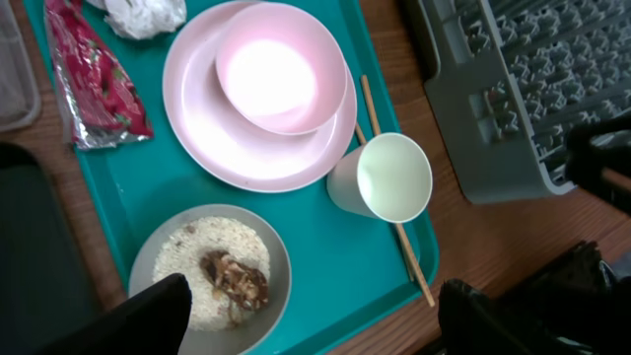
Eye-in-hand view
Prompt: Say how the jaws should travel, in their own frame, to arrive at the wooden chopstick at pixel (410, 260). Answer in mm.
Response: right: 104 millimeters, down: 166 millimeters, forward: 207 millimeters

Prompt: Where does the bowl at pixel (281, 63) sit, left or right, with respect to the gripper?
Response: left

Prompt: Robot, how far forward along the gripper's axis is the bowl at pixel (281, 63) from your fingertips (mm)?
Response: 272 millimeters

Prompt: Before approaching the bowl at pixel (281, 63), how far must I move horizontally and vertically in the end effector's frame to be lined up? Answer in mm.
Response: left: 35 millimeters, up: 34 millimeters

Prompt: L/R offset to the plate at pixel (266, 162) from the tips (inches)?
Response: left: 1.9 inches

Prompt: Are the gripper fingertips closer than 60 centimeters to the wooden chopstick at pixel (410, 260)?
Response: yes

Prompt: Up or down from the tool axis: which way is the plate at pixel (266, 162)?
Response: down

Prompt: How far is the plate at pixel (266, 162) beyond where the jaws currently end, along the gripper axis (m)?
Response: 0.216 meters

